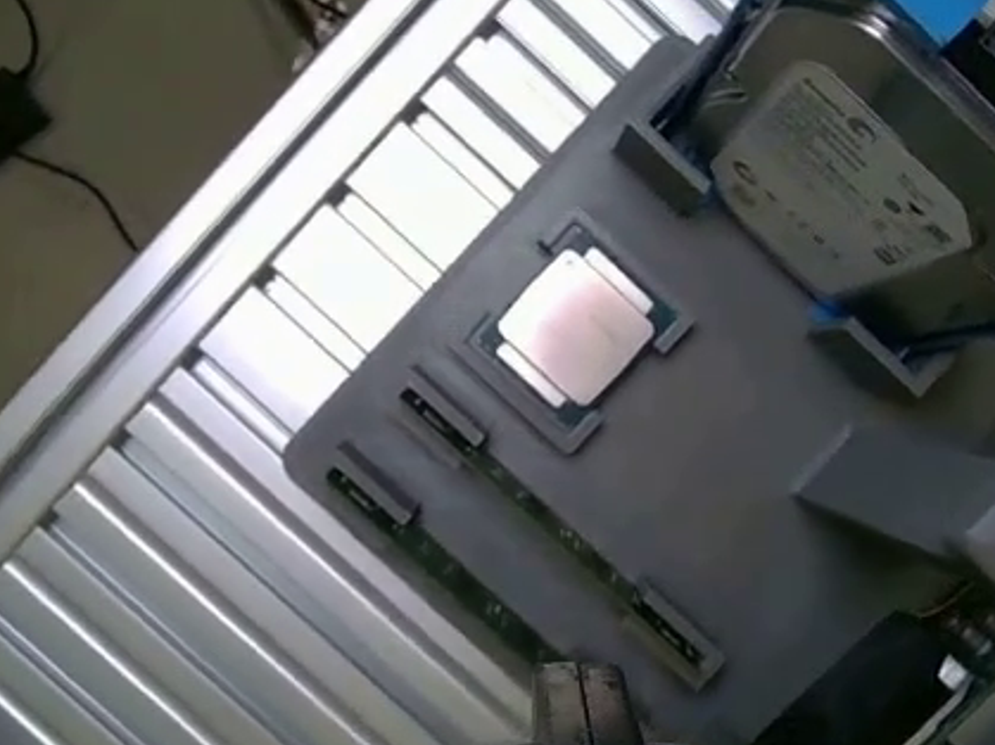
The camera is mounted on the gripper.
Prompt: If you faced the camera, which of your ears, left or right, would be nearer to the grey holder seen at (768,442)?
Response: Left.

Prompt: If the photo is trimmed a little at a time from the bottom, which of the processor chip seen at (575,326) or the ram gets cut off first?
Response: The ram.

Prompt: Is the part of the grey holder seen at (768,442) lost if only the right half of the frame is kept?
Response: No.

